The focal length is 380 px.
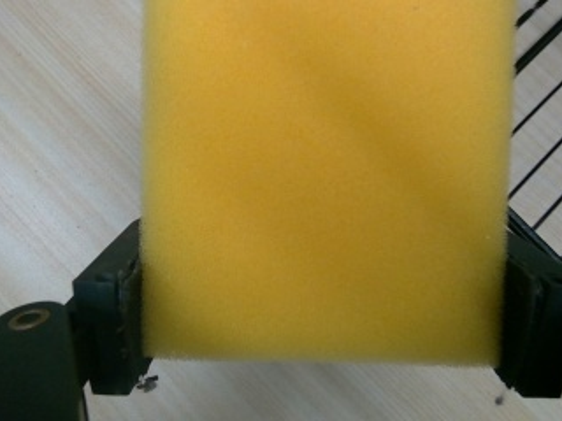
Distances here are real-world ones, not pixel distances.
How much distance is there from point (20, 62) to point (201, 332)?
0.19m

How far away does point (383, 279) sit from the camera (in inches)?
2.89

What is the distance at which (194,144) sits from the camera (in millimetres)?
72

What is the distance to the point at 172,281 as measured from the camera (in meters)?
0.07

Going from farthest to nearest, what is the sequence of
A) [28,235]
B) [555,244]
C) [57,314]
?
[555,244] > [28,235] > [57,314]

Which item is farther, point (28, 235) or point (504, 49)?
point (28, 235)

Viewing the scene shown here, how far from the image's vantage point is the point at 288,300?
74 mm

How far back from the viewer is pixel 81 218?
18.2 cm

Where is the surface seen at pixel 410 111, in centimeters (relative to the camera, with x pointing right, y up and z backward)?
(2.4, 1.9, -7.2)

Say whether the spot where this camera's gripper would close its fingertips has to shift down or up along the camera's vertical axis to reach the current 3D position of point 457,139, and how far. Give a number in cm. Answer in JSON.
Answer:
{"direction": "up", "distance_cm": 2.2}

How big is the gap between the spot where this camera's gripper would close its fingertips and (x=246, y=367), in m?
0.10

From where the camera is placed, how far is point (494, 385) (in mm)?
188

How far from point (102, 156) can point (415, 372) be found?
0.19 metres

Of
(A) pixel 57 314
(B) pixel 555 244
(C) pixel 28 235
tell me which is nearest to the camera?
(A) pixel 57 314

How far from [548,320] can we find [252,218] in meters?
0.06

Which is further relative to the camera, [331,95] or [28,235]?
[28,235]

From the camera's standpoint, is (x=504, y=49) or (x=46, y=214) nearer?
(x=504, y=49)

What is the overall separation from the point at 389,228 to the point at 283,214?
0.80 inches

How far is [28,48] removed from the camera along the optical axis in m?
0.19

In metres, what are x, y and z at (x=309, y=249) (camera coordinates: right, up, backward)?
(0.006, -0.008, -0.073)

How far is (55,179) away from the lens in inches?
7.23

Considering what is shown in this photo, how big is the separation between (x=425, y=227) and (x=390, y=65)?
1.22 inches

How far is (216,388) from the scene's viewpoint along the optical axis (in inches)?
6.91

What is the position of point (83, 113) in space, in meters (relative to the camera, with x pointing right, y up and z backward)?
(-0.100, 0.049, -0.190)

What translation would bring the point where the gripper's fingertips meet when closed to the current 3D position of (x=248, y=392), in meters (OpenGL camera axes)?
(-0.023, -0.076, -0.064)

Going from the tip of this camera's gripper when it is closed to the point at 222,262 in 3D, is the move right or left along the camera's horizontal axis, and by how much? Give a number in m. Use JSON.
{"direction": "left", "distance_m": 0.019}

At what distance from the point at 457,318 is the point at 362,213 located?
1.09 inches
